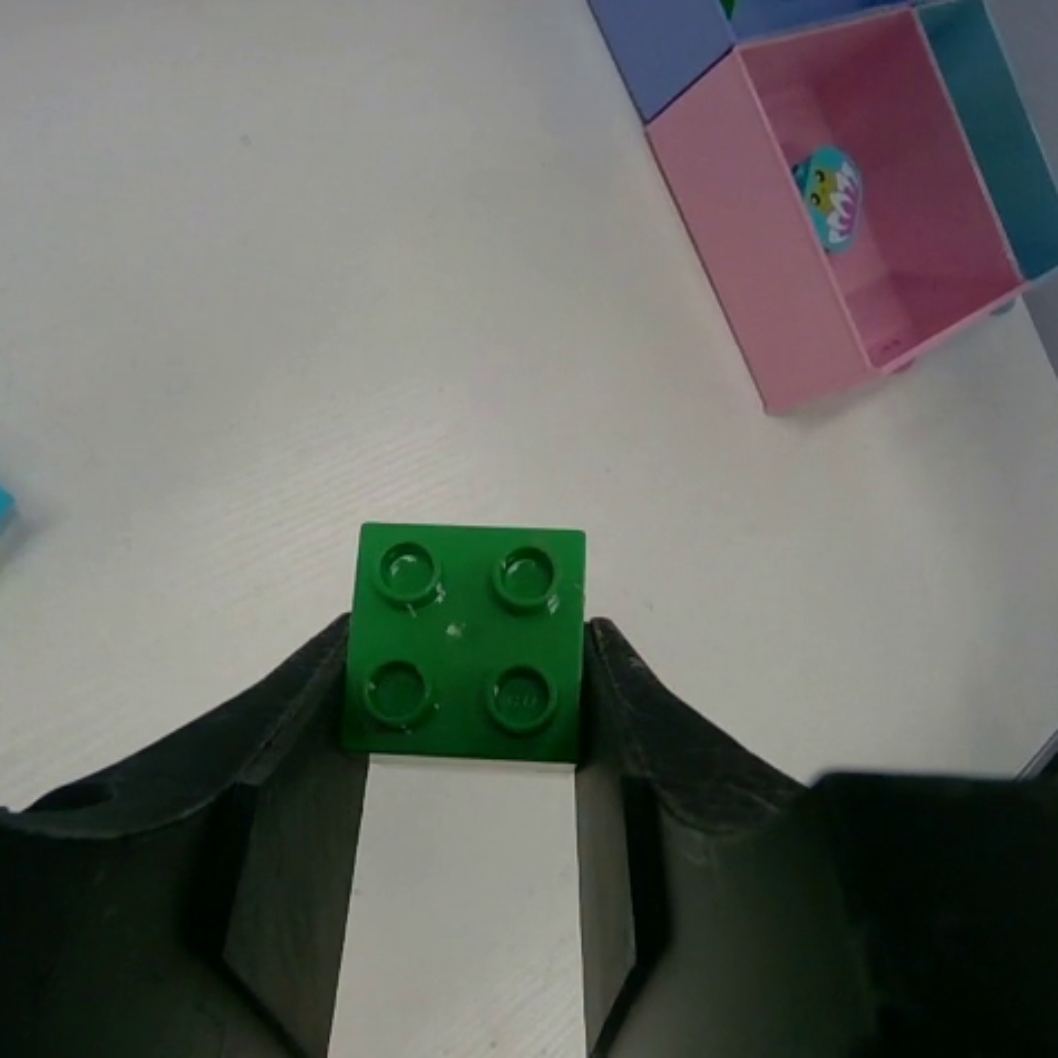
The true width of the green brick at (468, 613) is 3.0 centimetres.
The range from the camera to the green brick at (468, 613) is 11.4 centimetres.
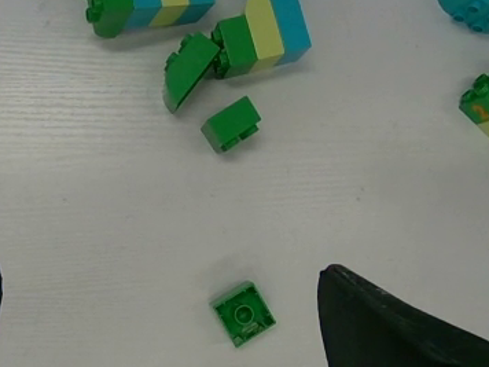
The true width of the small dark green brick at (242, 311) is 3.0 centimetres.
The range from the camera to the small dark green brick at (242, 311) is 36.4 centimetres.
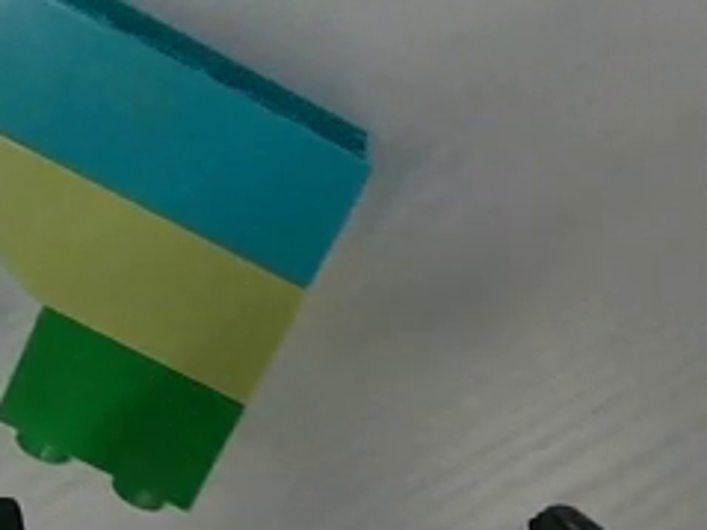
The range from the camera to the green brick at (93, 401) is 16.3 centimetres.
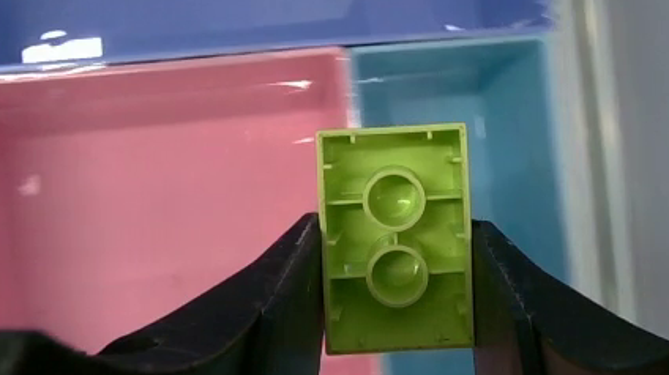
The range from the camera to the pink tray at (78, 200) is 25.1 centimetres.
